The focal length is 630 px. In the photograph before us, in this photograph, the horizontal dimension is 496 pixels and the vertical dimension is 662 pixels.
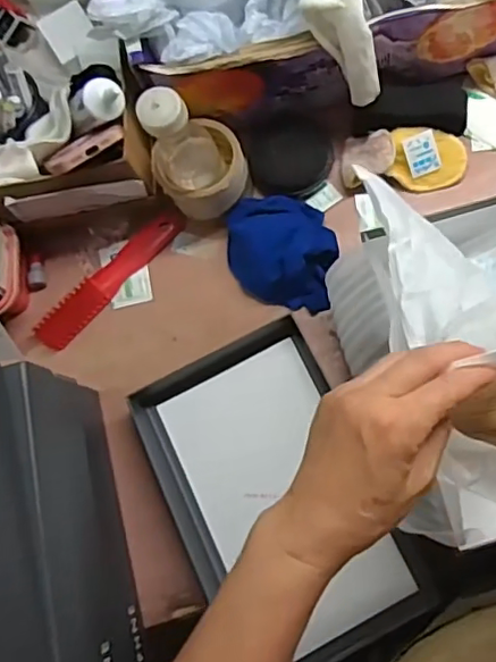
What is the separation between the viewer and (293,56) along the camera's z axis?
0.59m

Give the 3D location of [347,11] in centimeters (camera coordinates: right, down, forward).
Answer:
(8.9, -28.3, 53.8)

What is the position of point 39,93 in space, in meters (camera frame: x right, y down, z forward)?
(-0.209, -0.249, 0.696)

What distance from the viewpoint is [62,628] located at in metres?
0.48

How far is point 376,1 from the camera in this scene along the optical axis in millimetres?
582

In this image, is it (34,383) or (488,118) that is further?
(488,118)

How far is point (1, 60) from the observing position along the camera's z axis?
0.65 m

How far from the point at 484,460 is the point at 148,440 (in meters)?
0.35

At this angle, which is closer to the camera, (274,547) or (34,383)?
(274,547)

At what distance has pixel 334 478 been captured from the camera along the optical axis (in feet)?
1.07

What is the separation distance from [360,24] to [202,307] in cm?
32.8

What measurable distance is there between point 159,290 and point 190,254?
5.0 cm

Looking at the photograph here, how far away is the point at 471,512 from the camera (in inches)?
21.06

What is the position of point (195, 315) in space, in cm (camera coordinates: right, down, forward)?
(-5.0, -1.9, 70.5)

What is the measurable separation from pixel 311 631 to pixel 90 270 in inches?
17.09

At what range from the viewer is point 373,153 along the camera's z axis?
2.168 ft

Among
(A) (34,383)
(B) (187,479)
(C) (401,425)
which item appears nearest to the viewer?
(C) (401,425)

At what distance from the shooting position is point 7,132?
673 mm

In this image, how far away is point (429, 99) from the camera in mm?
641

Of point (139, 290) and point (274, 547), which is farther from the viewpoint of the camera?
point (139, 290)

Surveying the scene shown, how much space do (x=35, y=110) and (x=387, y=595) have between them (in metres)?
0.59

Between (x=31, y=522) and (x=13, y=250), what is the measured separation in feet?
1.04

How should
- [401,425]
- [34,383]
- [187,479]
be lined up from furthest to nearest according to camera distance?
[187,479] → [34,383] → [401,425]
